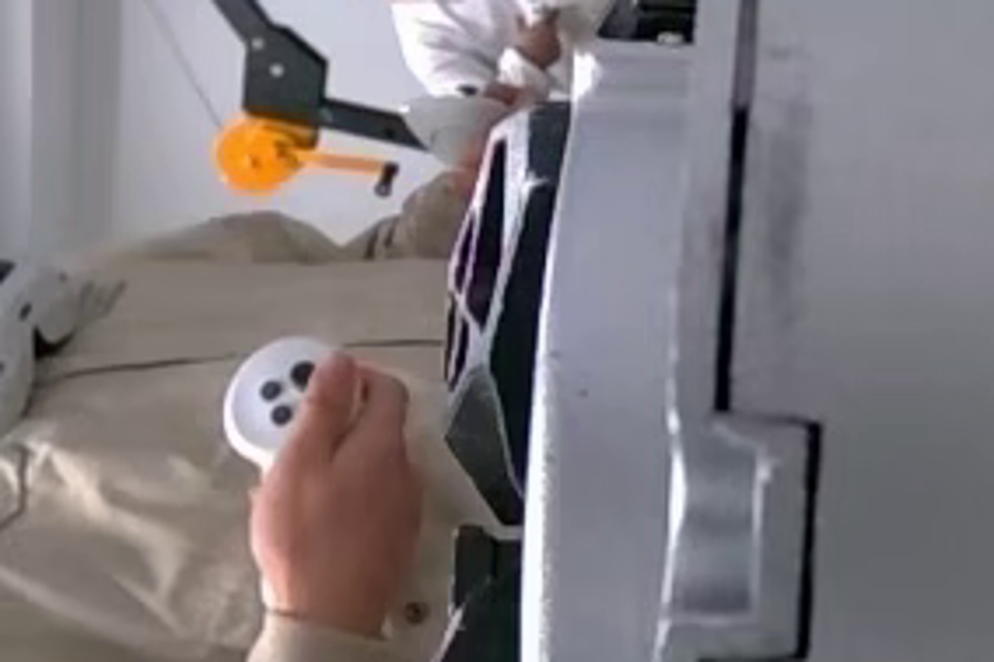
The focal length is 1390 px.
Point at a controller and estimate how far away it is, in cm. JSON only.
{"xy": [295, 401], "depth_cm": 60.2}
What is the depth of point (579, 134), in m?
0.07
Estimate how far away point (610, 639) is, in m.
0.06
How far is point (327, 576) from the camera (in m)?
0.57
